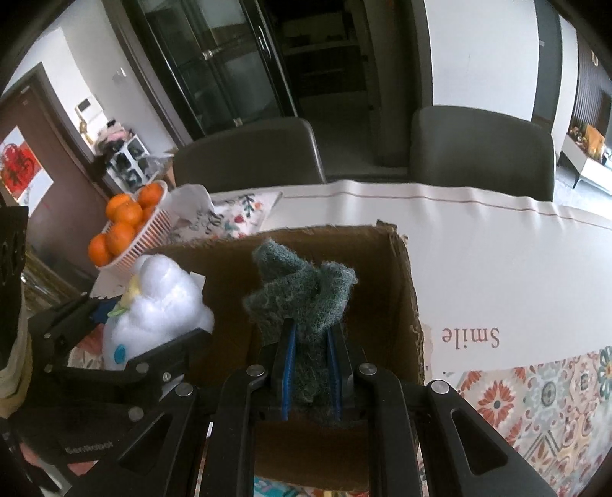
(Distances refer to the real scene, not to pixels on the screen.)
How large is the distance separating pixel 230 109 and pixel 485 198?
1457 millimetres

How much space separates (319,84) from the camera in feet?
7.871

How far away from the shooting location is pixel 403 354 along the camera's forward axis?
0.124 metres

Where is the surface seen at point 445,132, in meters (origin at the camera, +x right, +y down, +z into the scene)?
(0.246, -0.237, 0.329)

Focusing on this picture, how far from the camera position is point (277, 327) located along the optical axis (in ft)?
0.437

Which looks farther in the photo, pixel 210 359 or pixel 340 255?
pixel 210 359

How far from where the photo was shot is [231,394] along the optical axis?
6.5 cm

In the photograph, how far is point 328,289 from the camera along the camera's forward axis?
11.0cm

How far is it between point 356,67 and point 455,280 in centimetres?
305.6

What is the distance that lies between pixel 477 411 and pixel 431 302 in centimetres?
14.8

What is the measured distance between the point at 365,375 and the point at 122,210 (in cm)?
52.5

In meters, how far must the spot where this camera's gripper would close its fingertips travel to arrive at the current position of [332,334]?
0.028

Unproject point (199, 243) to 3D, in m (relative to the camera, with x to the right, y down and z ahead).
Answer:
(-0.090, -0.016, 0.178)

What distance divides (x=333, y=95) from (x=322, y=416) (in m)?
3.295

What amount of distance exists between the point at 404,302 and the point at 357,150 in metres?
1.761

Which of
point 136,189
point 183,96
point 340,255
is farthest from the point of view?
point 136,189

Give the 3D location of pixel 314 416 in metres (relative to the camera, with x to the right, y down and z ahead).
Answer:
(0.003, 0.082, 0.107)

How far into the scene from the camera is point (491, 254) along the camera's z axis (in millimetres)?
262

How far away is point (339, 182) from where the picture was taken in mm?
402

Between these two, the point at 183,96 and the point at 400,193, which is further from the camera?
the point at 183,96

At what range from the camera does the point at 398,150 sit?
1339 mm

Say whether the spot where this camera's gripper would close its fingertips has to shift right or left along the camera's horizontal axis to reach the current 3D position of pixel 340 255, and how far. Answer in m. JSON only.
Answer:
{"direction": "right", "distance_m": 0.021}

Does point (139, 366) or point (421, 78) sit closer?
point (139, 366)

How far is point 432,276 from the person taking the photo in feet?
0.894

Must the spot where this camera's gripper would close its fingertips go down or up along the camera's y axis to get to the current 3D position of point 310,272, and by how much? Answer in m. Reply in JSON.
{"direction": "up", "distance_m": 0.032}

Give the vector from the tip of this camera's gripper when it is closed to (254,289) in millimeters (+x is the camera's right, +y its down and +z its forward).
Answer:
(-53, -12, 86)

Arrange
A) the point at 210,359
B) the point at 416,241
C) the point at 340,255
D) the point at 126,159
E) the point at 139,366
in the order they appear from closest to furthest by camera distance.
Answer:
the point at 139,366, the point at 340,255, the point at 210,359, the point at 416,241, the point at 126,159
